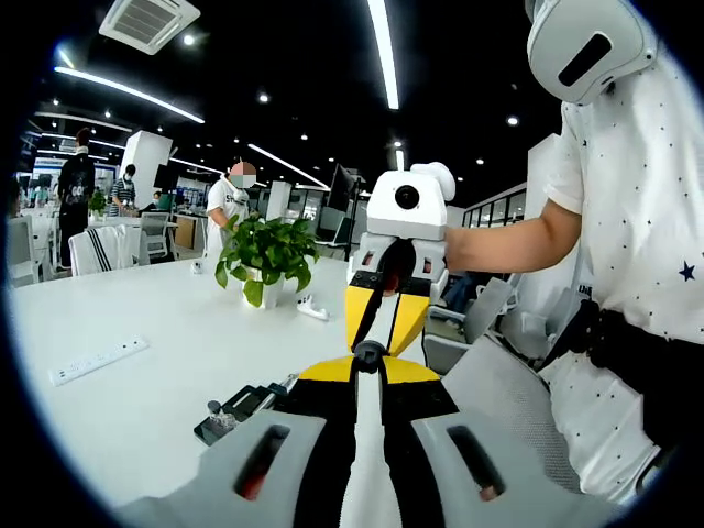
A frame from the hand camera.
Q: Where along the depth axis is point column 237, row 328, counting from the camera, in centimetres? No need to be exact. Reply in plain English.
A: Estimated at 51 cm.
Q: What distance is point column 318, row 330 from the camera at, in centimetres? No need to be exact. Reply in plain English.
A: Point column 318, row 330 sits about 61 cm away.
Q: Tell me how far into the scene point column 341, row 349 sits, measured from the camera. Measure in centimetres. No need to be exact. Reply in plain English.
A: I'd estimate 53 cm.
